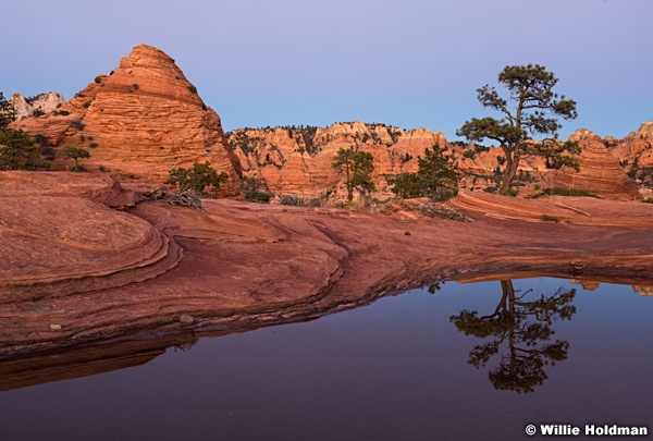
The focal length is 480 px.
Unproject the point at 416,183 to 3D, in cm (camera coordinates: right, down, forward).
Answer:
(739, -304, 3966)

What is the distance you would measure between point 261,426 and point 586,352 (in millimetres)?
5207

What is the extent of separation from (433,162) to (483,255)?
84.8 ft

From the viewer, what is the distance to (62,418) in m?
5.08

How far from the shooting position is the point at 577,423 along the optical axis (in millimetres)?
5223

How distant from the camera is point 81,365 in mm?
6379

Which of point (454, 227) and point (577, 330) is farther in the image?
point (454, 227)

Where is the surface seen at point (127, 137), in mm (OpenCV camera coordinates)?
(-20990, -8741, 50938)

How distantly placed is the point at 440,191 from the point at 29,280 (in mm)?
20529

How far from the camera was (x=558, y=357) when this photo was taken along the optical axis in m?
7.19

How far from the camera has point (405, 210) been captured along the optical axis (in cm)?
1997

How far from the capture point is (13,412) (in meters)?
5.16

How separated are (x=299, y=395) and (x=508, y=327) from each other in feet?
15.6

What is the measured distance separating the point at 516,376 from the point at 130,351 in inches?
213

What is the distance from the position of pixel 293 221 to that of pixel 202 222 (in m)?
3.39

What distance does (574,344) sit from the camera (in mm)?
7746

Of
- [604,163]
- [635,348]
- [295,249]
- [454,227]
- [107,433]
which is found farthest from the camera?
[604,163]

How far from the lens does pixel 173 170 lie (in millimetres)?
47719

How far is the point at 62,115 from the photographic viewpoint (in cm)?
5112

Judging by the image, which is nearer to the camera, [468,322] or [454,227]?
[468,322]

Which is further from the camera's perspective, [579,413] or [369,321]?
[369,321]

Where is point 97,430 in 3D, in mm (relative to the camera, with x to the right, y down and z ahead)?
(-2321, 2128, 4883)

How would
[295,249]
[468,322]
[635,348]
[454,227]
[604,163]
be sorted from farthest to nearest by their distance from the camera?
[604,163]
[454,227]
[295,249]
[468,322]
[635,348]
